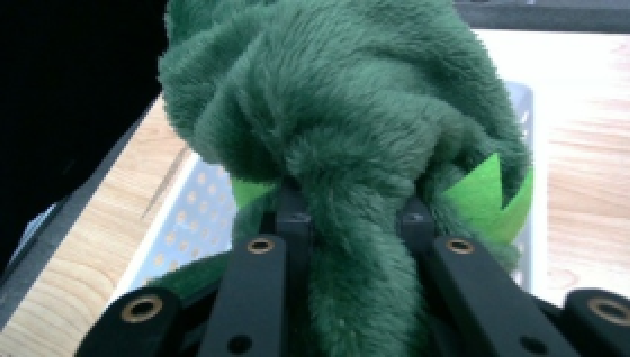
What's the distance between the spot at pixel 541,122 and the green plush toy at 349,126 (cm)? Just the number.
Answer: 16.7
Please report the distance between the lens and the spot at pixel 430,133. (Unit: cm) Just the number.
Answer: 7.8
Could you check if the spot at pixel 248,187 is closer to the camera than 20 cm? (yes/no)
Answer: yes
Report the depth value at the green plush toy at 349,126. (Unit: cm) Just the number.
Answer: 7.6
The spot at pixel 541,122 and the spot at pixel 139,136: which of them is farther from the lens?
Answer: spot at pixel 139,136
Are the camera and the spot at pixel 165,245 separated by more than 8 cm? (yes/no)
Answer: yes
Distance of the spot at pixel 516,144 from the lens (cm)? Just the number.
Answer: 9.3
